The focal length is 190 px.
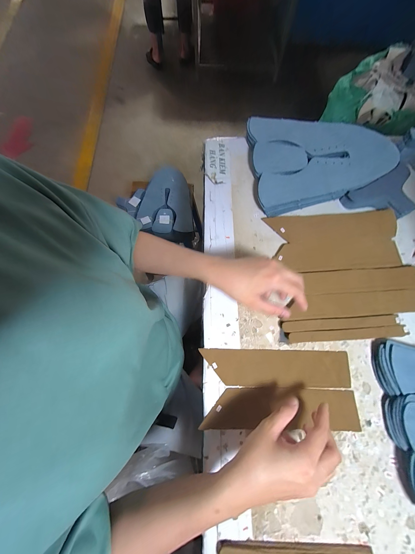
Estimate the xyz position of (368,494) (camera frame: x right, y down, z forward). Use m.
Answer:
(0.224, 0.301, 0.269)

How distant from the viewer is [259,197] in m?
0.371

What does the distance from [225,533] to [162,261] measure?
1.258 feet

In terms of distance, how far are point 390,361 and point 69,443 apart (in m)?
0.412

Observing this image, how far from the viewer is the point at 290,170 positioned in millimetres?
385

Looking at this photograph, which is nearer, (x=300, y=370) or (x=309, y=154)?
(x=300, y=370)

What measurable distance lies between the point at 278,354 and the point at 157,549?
0.265 meters

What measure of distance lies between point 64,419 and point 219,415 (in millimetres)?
215

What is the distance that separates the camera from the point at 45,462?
0.138 metres

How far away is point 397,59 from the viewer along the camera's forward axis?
75.4cm

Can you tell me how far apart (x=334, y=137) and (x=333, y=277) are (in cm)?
29.9

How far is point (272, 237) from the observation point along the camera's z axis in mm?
374

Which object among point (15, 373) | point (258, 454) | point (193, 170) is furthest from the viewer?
point (193, 170)

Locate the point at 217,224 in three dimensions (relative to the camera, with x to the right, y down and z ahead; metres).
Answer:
(0.019, -0.103, 0.380)

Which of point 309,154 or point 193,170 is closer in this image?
point 309,154

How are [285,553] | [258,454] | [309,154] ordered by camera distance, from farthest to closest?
[309,154], [285,553], [258,454]

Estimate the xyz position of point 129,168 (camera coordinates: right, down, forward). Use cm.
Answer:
(-59.4, -82.3, 147.1)

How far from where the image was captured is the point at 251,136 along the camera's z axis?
1.358 ft

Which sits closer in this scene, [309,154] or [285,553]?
[285,553]

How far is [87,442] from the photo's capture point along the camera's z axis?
16.2cm

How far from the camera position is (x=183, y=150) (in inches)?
60.57

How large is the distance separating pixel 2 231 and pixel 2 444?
0.140 m

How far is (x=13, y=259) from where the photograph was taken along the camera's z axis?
0.140m
